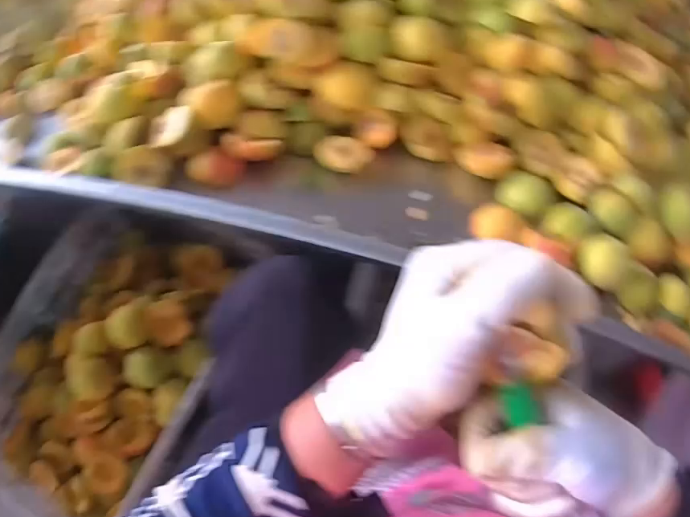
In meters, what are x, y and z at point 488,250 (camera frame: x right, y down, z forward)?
(0.073, -0.006, 0.246)

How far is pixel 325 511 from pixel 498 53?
0.532 meters

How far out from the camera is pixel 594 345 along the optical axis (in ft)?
2.069

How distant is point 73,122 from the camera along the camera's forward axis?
62.5 cm

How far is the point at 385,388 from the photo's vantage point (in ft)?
0.877

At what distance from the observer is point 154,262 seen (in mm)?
766

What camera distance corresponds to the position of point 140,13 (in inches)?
25.87

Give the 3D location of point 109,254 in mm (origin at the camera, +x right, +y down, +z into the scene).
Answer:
(-464, -23, 909)

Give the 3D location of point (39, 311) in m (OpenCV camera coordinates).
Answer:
(-0.509, 0.067, 0.712)

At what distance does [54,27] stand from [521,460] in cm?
98.3

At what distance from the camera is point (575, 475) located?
0.762 ft

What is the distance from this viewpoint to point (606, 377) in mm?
625

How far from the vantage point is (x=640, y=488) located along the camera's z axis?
24.2 centimetres

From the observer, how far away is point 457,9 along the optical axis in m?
0.568
